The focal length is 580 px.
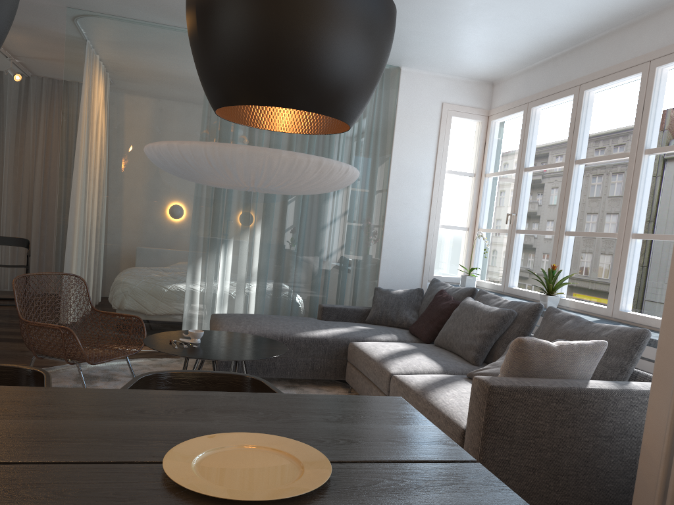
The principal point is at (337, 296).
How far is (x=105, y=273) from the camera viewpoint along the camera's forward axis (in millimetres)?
5003

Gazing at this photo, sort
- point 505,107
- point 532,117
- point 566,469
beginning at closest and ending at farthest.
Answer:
point 566,469, point 505,107, point 532,117

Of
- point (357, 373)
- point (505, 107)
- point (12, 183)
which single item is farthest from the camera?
point (12, 183)

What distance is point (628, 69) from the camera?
3859 mm

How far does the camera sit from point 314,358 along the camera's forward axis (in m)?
4.37

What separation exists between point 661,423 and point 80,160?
15.0 feet

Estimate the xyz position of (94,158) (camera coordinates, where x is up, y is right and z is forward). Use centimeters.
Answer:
(116, -203, 486)

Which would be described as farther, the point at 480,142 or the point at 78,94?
the point at 480,142

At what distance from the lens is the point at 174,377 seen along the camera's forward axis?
2.01 metres

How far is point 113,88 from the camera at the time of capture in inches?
190

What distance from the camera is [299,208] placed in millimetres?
5334

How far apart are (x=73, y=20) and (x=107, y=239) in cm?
177

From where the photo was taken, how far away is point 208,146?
11.0 ft

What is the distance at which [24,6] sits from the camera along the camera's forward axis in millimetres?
4763

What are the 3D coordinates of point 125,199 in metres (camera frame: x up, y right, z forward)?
(0.83, -1.81, 4.97)

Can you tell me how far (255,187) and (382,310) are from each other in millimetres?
1796

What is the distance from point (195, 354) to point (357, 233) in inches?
106

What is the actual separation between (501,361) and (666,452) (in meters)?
1.20

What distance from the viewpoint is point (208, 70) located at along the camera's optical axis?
106 cm

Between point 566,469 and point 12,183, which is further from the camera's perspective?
point 12,183

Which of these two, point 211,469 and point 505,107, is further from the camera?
point 505,107

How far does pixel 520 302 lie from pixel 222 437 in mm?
3002

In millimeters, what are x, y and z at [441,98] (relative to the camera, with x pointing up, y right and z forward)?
(1884, 998, 5534)
